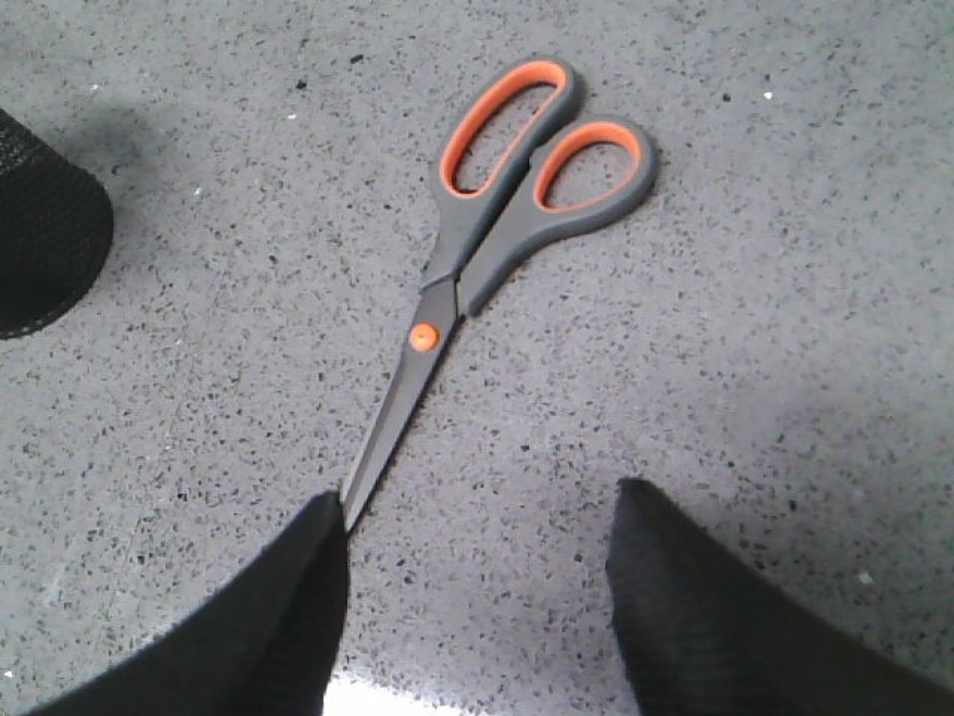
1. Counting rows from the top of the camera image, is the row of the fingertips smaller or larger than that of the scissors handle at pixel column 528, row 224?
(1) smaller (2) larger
(2) larger
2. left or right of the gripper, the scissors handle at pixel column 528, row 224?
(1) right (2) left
(1) right
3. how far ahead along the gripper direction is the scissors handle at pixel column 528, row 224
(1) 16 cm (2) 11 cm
(1) 16 cm
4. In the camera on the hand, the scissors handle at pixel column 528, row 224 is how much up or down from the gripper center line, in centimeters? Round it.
up 2 cm
